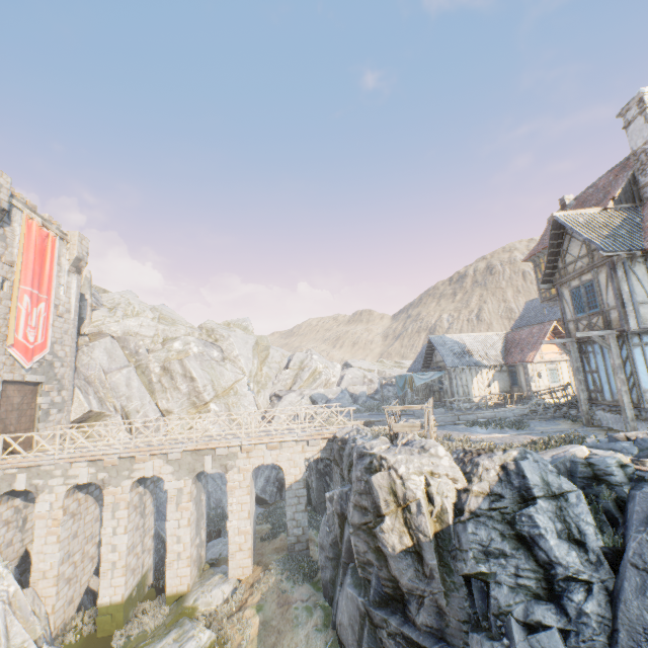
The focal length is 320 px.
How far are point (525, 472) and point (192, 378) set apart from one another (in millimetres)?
30946

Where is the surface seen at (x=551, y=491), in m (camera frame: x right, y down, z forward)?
(5.99, 4.41, 8.53)

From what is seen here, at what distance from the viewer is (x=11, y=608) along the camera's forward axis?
13898 mm

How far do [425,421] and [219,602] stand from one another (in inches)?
519

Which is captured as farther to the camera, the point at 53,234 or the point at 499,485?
the point at 53,234

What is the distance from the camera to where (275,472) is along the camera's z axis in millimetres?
29578

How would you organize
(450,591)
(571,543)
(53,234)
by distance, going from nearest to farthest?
(571,543) → (450,591) → (53,234)

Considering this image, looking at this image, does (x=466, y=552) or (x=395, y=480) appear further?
(x=395, y=480)

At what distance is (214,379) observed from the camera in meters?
34.9

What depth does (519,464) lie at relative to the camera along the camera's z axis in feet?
29.4

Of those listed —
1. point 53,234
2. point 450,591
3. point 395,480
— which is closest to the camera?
point 450,591

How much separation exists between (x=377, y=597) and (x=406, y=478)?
4.04m

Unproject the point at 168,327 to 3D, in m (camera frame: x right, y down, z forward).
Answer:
(-17.40, 0.40, 36.28)

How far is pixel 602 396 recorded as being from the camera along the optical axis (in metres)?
14.5

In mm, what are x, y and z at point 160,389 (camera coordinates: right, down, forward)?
(-16103, 6431, 31906)

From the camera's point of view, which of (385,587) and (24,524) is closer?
(385,587)

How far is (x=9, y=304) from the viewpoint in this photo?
17688 millimetres

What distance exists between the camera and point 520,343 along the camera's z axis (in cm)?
2747

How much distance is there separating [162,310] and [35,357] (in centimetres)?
2143

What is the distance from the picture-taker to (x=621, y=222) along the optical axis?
1427 cm

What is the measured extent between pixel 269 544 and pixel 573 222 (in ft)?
76.5

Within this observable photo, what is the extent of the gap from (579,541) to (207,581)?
16.9 metres

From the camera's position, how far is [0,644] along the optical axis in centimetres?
1291
